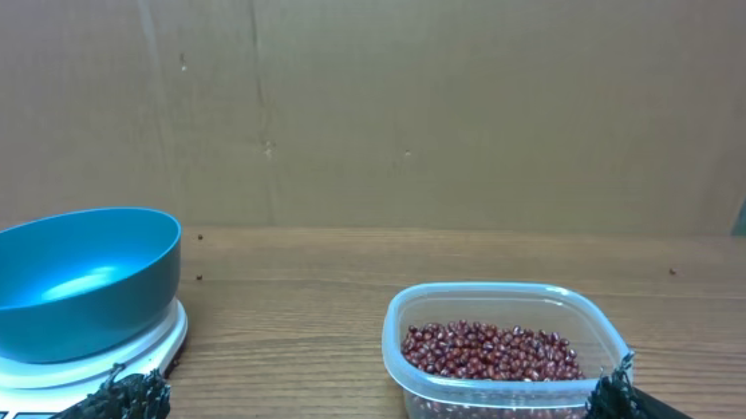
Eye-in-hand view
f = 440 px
tool tip to the scale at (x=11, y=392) along axis:
0.159 m
lateral move to align with the scale:
0.264 m to the left
depth to the bowl at (x=481, y=414):
0.260 m
